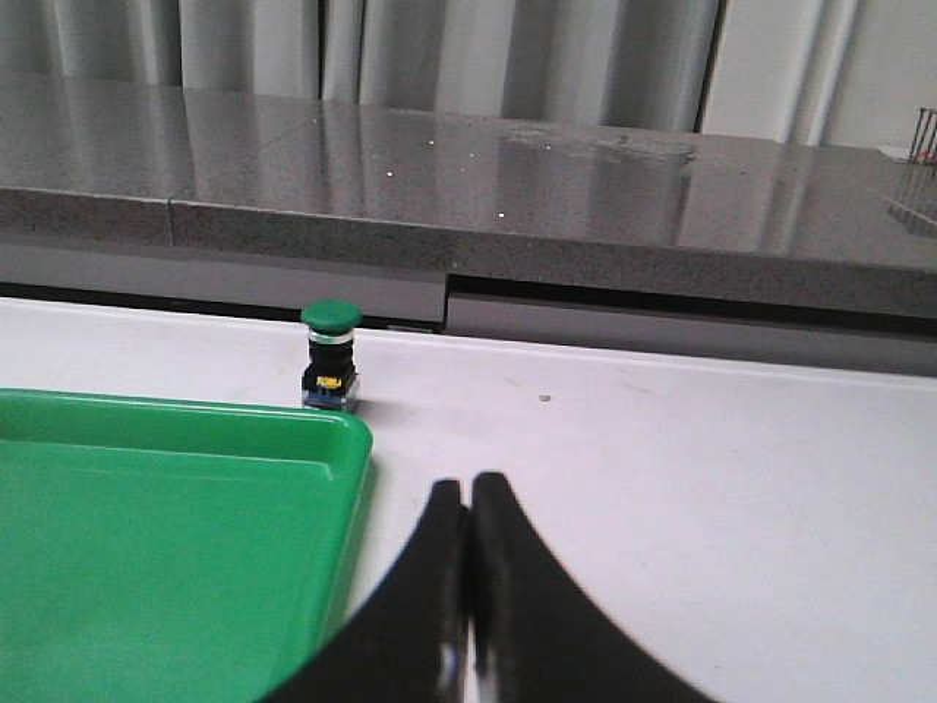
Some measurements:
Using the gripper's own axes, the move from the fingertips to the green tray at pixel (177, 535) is 0.15 metres to the left, 0.16 metres down and 0.23 metres forward.
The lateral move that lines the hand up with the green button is 0.09 metres to the left.
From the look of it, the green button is 0.47 metres from the camera.
